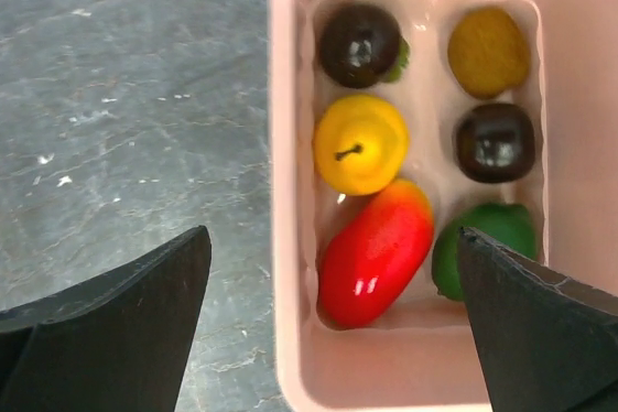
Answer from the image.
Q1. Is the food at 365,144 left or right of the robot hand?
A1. I'd say right.

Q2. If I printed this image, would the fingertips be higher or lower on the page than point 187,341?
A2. In the image, the fingertips appear higher than point 187,341.

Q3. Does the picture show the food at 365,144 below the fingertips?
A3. No.

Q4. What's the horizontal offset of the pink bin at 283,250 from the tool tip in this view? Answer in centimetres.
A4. 2.5 cm to the left, more or less.

